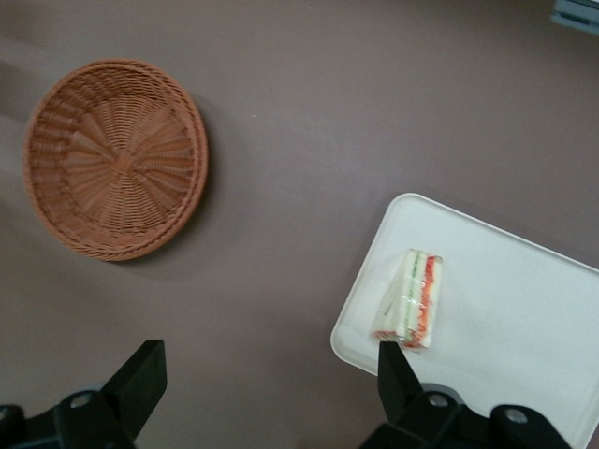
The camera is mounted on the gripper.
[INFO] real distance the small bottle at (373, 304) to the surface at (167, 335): not in this picture
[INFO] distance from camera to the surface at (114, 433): 84 mm
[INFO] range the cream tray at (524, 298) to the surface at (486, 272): 63 mm
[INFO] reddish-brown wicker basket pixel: (114, 159)
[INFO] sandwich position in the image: (413, 298)
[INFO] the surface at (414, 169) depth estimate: 526 mm
